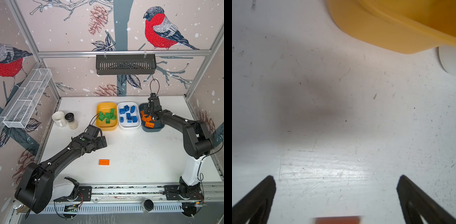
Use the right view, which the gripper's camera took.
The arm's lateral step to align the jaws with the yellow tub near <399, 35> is 6cm right.
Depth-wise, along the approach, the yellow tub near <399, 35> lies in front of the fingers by 7cm.
